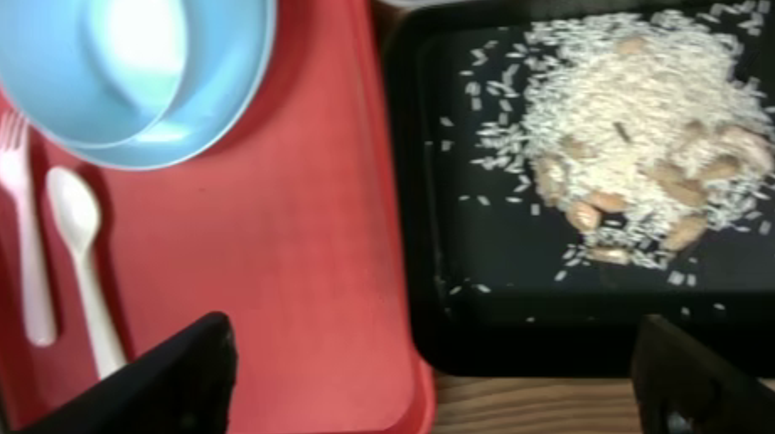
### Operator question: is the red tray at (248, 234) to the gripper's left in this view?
yes

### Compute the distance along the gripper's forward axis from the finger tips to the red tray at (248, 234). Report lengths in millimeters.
203 mm

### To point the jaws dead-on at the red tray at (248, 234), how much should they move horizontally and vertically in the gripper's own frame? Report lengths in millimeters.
112 mm left, 117 mm down

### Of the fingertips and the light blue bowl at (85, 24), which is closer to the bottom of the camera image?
the fingertips

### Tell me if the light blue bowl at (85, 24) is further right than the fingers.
no

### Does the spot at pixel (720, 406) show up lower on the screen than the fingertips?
yes

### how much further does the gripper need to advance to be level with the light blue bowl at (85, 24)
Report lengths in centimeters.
24.8 cm

